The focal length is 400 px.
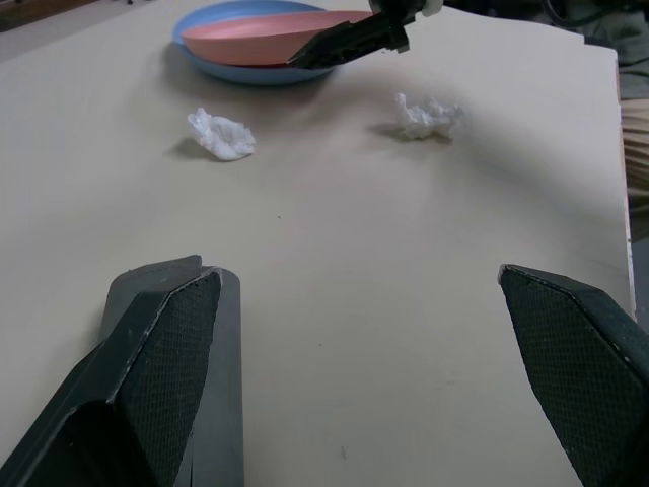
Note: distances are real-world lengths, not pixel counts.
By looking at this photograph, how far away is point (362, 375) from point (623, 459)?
0.138m

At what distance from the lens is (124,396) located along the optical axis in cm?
5.7

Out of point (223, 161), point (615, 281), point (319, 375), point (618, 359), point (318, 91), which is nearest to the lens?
point (618, 359)

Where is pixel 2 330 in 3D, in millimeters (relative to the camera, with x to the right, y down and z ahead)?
(-163, 43, 200)

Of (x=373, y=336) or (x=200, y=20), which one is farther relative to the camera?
(x=200, y=20)

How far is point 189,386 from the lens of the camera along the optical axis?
78 millimetres

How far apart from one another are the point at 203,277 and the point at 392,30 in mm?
306

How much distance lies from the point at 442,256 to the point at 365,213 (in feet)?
0.193

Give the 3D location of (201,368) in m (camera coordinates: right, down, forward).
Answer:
(-0.027, 0.027, 0.086)

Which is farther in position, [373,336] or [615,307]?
[373,336]

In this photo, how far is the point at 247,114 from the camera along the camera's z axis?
357mm

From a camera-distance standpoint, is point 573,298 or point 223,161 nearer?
point 573,298

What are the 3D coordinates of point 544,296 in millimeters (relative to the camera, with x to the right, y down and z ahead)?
(46, 11, 83)

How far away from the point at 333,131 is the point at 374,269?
0.155 metres

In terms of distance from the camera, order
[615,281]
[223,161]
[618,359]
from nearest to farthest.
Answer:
[618,359]
[615,281]
[223,161]

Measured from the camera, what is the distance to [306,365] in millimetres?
194

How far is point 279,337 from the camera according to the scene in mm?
205

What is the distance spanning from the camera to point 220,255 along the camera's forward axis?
0.242 metres

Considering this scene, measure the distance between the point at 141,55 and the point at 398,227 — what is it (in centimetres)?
36.7

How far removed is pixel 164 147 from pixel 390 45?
206 mm

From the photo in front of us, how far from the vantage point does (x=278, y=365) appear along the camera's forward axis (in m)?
0.194

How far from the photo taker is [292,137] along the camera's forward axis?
1.095 feet

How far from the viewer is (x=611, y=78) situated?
442 mm
